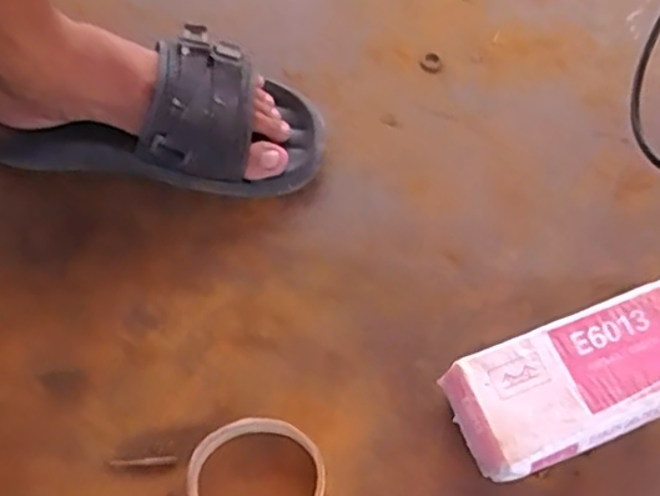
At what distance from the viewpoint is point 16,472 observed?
50.5cm

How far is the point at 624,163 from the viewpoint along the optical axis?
61.2 centimetres

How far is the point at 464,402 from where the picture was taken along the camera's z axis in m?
0.487

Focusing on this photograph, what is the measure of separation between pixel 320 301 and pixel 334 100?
7.41 inches

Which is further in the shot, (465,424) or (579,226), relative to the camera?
(579,226)

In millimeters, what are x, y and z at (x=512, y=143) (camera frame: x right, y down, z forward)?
(157, -89, 630)

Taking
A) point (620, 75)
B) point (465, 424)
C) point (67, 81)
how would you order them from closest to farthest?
point (465, 424) < point (67, 81) < point (620, 75)

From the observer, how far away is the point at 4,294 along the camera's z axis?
562mm

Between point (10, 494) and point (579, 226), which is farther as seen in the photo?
point (579, 226)

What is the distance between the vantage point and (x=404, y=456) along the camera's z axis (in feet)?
1.658

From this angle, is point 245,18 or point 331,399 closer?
point 331,399

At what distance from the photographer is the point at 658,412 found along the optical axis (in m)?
0.486

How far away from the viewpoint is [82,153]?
59.4 centimetres

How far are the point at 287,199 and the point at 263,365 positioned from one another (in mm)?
142

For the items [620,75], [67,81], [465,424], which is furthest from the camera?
[620,75]

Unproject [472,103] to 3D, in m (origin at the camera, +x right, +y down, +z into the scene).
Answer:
(0.125, -0.125, 0.644)

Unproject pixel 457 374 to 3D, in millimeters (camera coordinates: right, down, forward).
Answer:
(87, 86, 494)

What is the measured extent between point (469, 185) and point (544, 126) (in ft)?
0.305

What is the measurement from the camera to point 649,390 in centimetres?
48.2

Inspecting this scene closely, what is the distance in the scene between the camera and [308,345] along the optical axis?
21.44 inches

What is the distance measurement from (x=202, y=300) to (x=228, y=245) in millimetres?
47

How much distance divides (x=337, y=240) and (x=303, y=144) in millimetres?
88

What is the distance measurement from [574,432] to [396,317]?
0.508 feet
